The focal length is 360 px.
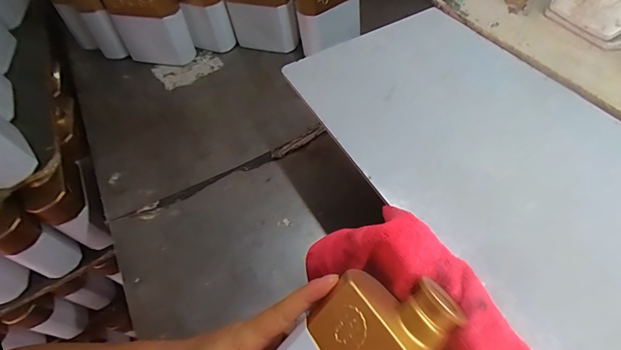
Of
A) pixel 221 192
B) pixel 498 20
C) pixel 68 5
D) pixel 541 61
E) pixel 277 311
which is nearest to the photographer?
pixel 277 311

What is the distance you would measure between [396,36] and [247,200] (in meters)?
0.286

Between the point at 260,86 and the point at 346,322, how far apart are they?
475 mm

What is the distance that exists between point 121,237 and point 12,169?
182mm

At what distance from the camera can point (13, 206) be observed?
0.565 metres

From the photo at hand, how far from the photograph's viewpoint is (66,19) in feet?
2.452

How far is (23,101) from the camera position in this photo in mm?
660

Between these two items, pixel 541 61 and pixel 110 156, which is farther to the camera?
pixel 110 156

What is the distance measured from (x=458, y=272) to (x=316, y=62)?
300mm

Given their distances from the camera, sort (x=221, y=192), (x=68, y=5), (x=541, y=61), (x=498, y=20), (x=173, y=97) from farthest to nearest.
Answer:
1. (x=68, y=5)
2. (x=173, y=97)
3. (x=221, y=192)
4. (x=498, y=20)
5. (x=541, y=61)

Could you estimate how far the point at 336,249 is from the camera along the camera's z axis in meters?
0.313

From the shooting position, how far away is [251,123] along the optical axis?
55.9cm

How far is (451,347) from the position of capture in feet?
0.728

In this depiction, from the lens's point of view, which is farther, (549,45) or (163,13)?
(163,13)

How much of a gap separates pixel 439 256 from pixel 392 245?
0.108 ft

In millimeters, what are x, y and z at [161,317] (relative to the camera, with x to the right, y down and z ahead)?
(-155, 149, 413)

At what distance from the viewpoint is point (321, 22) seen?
0.576m

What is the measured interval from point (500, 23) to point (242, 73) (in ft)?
1.418

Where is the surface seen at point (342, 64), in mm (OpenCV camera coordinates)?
(41, -140, 445)

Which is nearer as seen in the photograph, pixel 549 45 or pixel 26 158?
pixel 549 45

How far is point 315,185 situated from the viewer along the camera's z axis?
0.508 m

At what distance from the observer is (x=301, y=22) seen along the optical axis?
1.899 ft

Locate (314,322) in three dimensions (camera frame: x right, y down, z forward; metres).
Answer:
(0.004, 0.097, 0.245)
